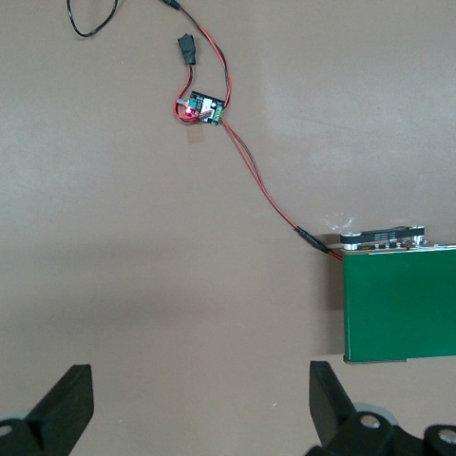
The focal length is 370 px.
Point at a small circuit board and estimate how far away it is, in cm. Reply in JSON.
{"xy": [200, 104], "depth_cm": 51.1}
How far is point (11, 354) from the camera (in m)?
0.58
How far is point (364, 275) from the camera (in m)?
0.48
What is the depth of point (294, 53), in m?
0.51
